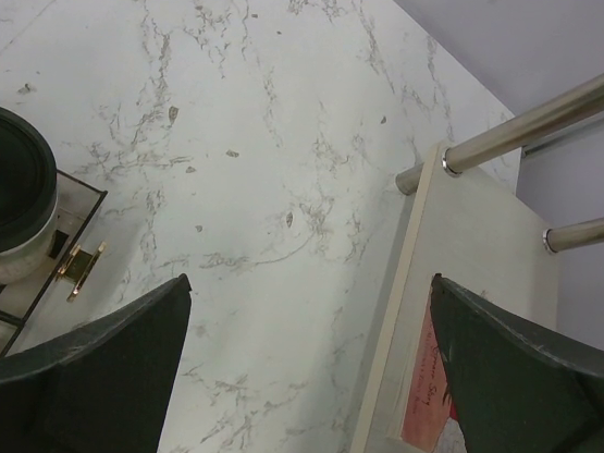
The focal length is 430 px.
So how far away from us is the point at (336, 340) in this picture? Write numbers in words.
thirty-seven centimetres
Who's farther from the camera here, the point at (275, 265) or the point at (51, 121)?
the point at (275, 265)
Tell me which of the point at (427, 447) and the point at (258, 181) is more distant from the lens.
the point at (258, 181)
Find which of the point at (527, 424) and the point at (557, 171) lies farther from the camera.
the point at (557, 171)
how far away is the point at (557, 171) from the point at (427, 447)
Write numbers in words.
forty-seven centimetres
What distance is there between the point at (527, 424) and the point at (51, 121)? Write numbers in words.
thirty-three centimetres
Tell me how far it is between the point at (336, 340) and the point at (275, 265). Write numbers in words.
eight centimetres
